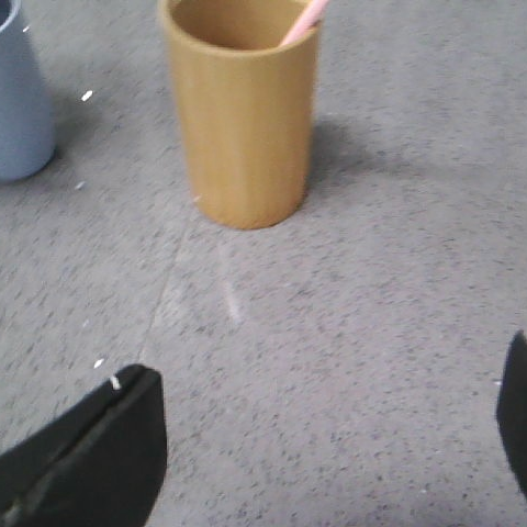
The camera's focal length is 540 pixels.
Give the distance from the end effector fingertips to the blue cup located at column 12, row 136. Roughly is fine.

31 cm

